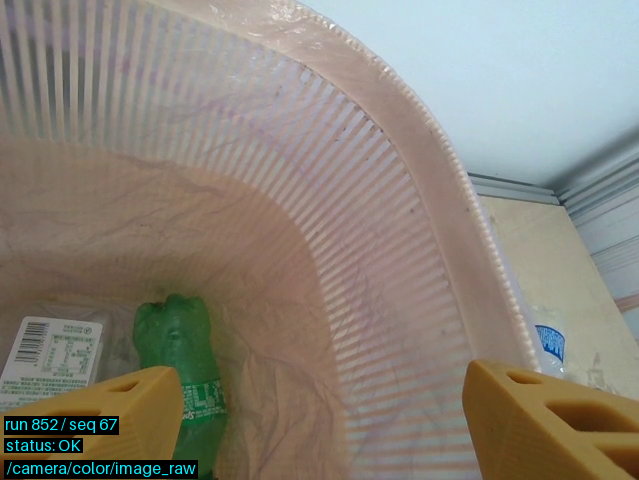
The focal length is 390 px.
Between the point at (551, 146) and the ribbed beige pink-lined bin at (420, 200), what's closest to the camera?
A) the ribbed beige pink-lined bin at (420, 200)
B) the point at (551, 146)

A

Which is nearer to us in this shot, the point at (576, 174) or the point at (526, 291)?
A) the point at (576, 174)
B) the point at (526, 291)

B

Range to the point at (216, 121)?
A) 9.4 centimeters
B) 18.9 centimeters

B

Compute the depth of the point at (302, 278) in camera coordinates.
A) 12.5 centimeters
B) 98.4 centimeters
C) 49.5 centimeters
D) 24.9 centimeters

D

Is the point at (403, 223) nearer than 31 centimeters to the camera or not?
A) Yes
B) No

A

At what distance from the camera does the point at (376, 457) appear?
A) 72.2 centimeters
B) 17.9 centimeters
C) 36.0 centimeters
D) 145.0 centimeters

B

